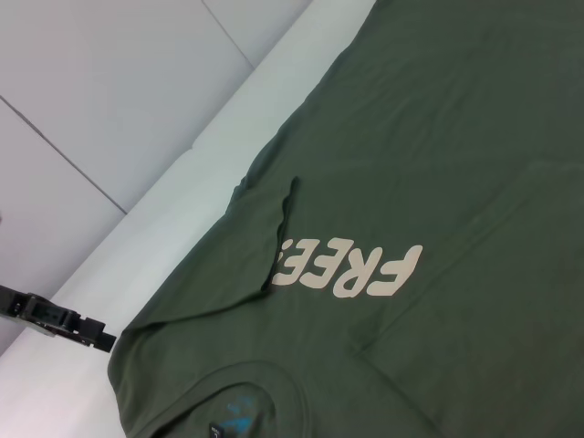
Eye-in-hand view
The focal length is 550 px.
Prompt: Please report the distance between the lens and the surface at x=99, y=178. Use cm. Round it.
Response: It's roughly 91 cm from the lens.

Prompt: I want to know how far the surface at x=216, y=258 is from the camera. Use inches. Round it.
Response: Roughly 23 in.

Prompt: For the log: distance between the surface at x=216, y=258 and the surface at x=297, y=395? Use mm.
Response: They're about 240 mm apart.

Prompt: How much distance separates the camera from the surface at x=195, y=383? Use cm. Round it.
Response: The depth is 45 cm.

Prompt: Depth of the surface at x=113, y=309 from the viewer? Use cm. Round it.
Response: 67 cm.

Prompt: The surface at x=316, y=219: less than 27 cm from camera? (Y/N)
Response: N

